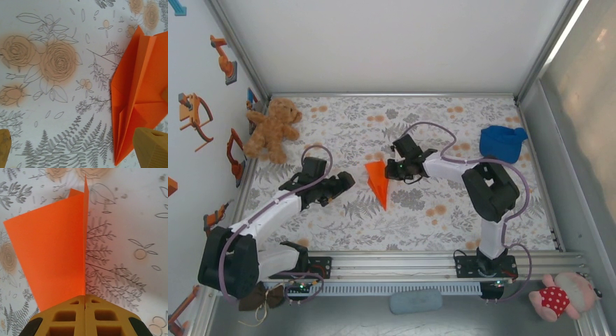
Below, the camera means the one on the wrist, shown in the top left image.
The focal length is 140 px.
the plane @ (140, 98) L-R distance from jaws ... Right: 10.1 cm.
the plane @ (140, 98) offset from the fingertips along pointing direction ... 10.4 cm.
